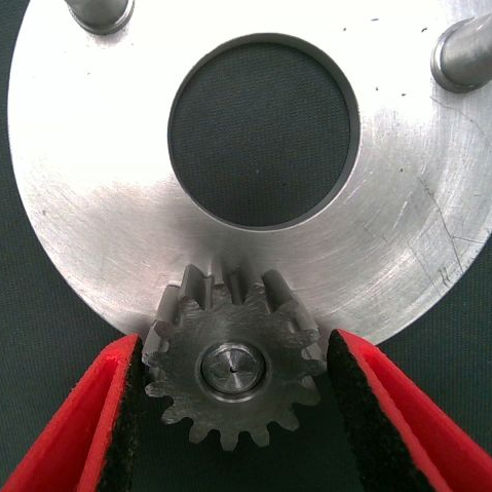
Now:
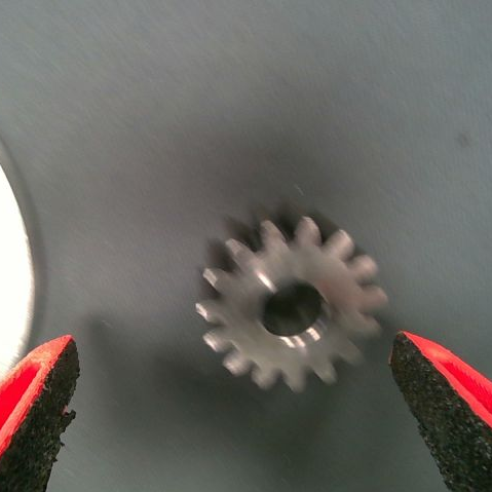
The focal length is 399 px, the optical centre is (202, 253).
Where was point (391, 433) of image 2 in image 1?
out of view
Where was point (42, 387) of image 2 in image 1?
on the gripper
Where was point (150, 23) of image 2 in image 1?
out of view
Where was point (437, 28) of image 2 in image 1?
out of view
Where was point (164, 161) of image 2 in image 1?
out of view
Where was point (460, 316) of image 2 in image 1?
out of view
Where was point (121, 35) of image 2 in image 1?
out of view
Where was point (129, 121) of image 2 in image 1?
out of view
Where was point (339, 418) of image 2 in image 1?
out of view
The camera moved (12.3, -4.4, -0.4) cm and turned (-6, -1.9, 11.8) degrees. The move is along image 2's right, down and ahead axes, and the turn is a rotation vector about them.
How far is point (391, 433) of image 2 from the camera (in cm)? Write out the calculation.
Same point in image 1: out of view, so can't triangulate
Depth by eye ≈ 12.9 cm
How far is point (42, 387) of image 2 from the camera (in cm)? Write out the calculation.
Same point in image 1: it moves with the camera, so can't triangulate
Depth by eye ≈ 7.8 cm
